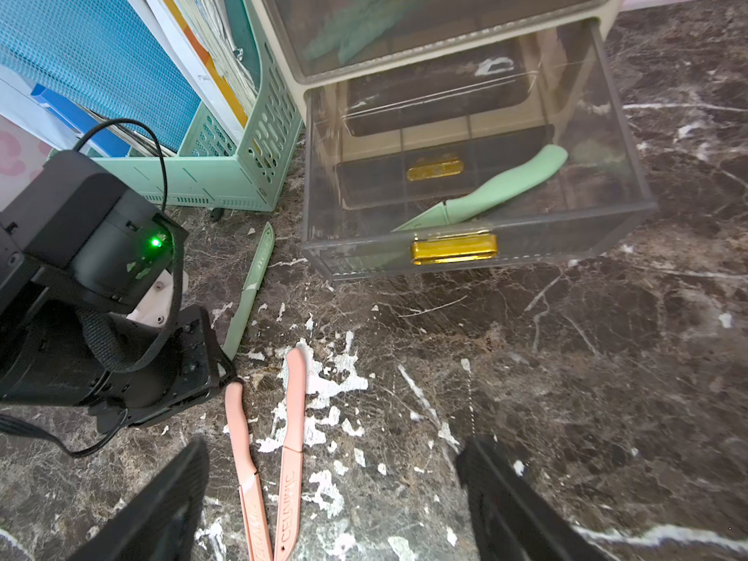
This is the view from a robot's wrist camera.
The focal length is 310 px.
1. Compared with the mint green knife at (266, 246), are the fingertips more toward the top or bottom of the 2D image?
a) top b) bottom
b)
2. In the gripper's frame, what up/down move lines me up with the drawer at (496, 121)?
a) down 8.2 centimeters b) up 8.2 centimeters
b)
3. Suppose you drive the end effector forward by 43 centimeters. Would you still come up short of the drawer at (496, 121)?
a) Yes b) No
b)
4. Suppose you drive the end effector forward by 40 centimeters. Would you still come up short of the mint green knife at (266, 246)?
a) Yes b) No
b)
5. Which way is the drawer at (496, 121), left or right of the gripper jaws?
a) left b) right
b)
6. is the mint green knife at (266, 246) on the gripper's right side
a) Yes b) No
b)
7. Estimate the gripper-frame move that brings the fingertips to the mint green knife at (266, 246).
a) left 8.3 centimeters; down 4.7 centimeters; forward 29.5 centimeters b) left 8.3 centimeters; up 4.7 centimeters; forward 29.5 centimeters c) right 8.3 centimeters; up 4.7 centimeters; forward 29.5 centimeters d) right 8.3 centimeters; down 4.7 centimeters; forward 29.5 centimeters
a)
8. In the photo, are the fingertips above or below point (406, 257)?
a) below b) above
a)
